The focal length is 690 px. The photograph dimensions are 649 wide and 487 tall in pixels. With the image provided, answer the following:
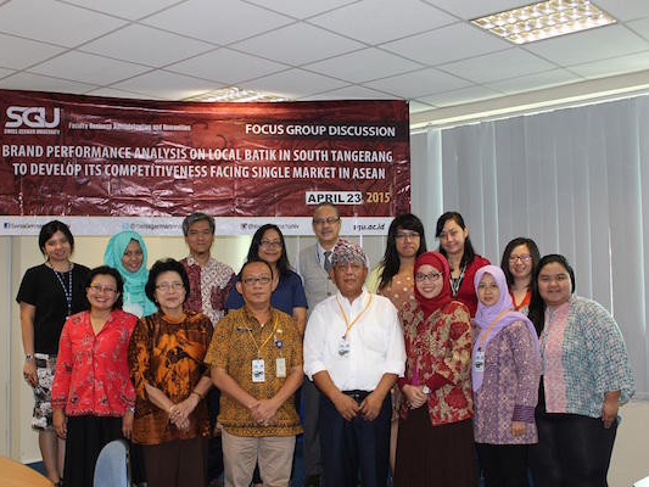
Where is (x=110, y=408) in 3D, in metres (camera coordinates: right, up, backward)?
(-1.12, -0.86, -3.59)

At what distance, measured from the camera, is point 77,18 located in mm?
3774

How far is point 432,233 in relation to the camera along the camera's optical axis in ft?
20.8

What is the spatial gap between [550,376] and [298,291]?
57.3 inches

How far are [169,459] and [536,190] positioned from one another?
11.6ft

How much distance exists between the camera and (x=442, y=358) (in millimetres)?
3332

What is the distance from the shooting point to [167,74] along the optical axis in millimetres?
4896

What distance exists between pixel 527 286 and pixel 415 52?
1.70 meters

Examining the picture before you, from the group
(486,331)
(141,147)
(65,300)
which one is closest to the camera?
(486,331)

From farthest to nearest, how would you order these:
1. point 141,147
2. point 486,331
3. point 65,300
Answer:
1. point 141,147
2. point 65,300
3. point 486,331

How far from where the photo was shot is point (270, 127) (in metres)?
5.57

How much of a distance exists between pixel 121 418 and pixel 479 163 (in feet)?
12.0

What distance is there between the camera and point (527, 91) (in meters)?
5.62

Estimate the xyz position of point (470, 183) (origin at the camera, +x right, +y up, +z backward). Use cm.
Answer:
(124, 51, -594)

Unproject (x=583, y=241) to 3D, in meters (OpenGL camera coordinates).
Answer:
(1.95, 0.01, -5.26)

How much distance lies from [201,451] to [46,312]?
1.44 metres

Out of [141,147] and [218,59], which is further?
[141,147]

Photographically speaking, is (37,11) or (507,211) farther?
(507,211)

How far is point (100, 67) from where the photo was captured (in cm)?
467

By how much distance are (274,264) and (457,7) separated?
1.76 m

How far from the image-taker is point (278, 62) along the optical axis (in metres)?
4.66

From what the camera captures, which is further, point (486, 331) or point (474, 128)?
point (474, 128)

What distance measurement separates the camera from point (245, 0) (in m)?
3.57
